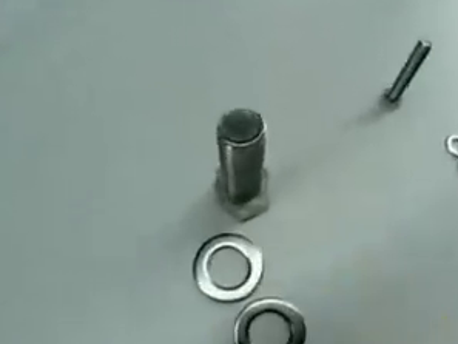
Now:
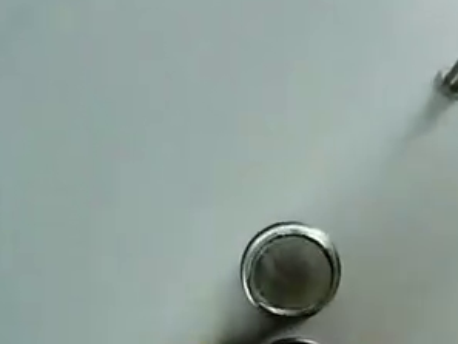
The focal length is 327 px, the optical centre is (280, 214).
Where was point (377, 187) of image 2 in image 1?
[317, 152]
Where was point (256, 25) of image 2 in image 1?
[262, 39]
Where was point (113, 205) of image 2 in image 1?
[132, 128]
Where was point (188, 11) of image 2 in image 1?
[218, 19]
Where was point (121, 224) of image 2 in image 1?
[133, 140]
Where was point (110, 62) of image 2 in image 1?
[154, 39]
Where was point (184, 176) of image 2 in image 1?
[187, 119]
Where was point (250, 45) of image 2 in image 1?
[254, 50]
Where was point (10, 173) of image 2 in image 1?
[55, 94]
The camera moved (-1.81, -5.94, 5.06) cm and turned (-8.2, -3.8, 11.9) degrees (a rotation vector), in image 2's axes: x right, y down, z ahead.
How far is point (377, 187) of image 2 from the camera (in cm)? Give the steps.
In image 1: (317, 152)
Lens distortion: small
Without the rotation = (317, 152) rotated by (8.2, 3.8, -11.9) degrees = (322, 92)
Shift in y = 92 - 187 = -95 px
Pixels from centre = 92 - 214 = -122 px
Depth = (focal length * move down - pixels from centre * move ahead) / shift = (327 * (-5.94) - (-122) * 5.06) / (-95) = (-1942.38 - (-617.32)) / (-95) = -1325.06 / (-95) = 13.9 cm
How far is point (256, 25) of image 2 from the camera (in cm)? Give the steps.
In image 1: (262, 39)
Lens distortion: too large to triangulate
Depth by eye ~ 15.5 cm
